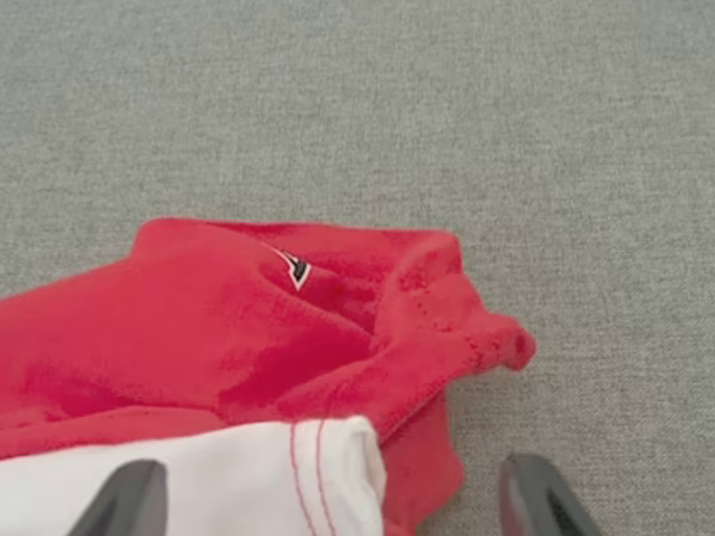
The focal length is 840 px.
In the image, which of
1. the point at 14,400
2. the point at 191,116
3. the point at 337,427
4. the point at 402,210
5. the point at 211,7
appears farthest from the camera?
the point at 211,7

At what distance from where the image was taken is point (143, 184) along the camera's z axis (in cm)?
27.6

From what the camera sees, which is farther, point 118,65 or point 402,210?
point 118,65

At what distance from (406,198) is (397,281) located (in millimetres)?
81

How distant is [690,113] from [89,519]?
0.229 meters

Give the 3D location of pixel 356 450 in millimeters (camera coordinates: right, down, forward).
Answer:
(0, 28, 128)

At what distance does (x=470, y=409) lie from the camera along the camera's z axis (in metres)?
0.209

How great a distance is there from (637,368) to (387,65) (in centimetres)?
14.1

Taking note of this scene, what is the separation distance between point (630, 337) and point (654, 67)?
0.347 feet

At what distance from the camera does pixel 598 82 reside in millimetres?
279

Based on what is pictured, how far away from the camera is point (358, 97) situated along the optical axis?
290mm

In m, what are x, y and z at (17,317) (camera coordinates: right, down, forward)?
(-0.080, 0.012, 0.200)

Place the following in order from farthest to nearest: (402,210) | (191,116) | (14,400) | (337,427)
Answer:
(191,116) → (402,210) → (14,400) → (337,427)

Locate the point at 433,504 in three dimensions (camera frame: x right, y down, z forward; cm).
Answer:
(1.6, 4.9, 16.8)

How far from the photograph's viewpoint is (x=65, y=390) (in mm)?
187

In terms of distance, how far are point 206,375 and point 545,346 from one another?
0.090m

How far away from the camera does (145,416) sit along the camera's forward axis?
17.2cm

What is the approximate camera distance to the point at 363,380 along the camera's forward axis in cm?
16.0

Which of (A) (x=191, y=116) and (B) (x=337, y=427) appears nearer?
(B) (x=337, y=427)

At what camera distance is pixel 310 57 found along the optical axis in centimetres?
30.8

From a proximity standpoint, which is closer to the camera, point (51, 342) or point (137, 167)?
point (51, 342)

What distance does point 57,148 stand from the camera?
11.57 inches

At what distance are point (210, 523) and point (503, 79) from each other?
0.195m
